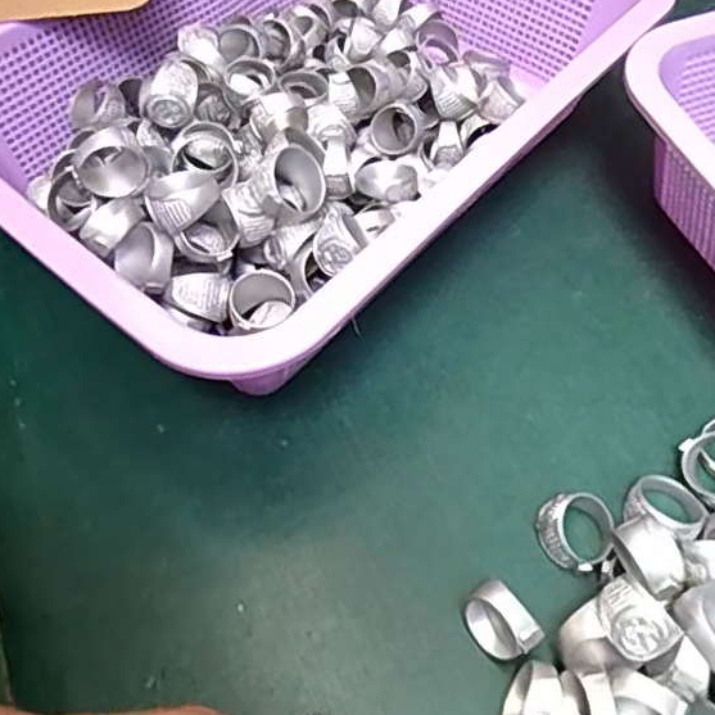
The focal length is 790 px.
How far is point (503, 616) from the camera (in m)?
0.254
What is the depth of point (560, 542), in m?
0.275
